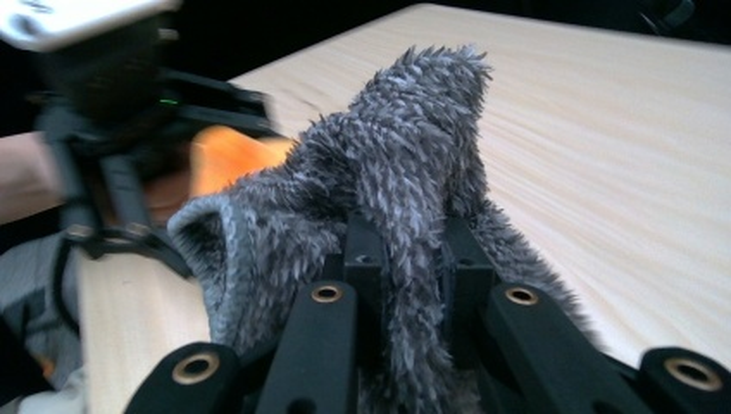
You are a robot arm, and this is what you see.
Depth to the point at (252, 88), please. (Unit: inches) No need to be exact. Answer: It's 20 inches away.
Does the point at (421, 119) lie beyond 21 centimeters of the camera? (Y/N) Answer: N
